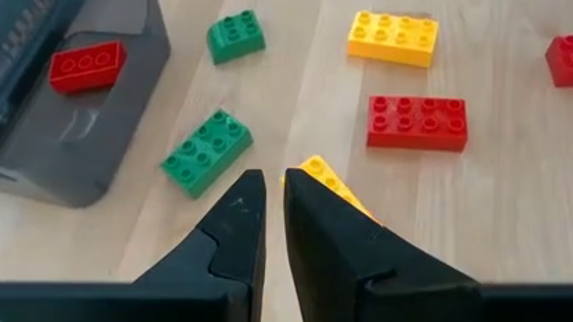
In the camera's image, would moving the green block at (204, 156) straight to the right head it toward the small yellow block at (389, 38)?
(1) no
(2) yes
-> (2) yes
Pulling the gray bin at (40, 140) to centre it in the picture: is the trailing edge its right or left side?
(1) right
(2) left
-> (2) left
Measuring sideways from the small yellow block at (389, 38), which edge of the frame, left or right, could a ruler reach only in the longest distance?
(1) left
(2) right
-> (1) left
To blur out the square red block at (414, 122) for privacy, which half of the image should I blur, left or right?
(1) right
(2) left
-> (1) right
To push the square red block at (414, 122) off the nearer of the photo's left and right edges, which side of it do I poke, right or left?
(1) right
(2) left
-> (2) left
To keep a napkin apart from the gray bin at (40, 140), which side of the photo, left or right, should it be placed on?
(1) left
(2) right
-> (2) right
